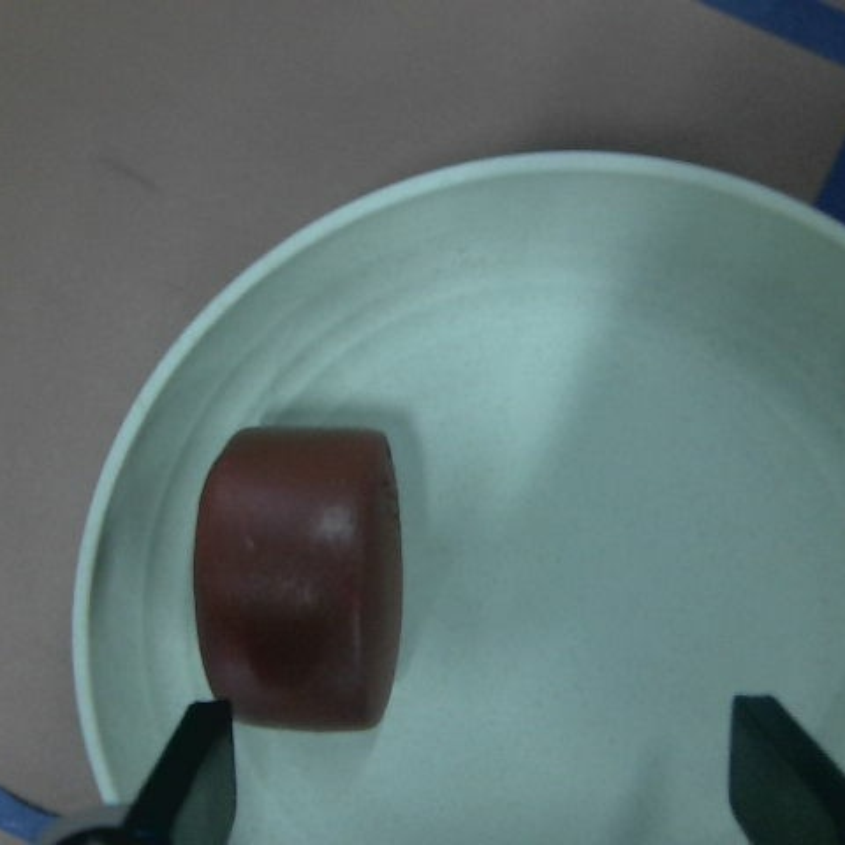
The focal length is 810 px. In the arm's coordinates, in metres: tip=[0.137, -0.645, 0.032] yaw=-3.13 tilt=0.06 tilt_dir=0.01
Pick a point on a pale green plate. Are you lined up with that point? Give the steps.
Pale green plate: at (673, 409)
Going straight down, the gripper lands at: (474, 665)
Offset right in the image ≈ 0.043 m
Offset up in the image ≈ 0.059 m
Image right, in the arm's axes = (cos(yaw), sin(yaw)) = (cos(-3.13), sin(-3.13)) = (-1.000, -0.012)
Image up, in the arm's axes = (-sin(yaw), cos(yaw)) = (0.012, -1.000)
Move = offset right * image right + offset up * image up = 0.043 * (-1.000, -0.012) + 0.059 * (0.012, -1.000) = (-0.042, -0.060) m
New position = tip + move = (0.137, -0.645) + (-0.042, -0.060) = (0.095, -0.705) m
Length of the move = sqrt((-0.042)^2 + (-0.060)^2) = 0.073 m
Lined up (within 0.02 m)? 0.073 >= 0.02, so no
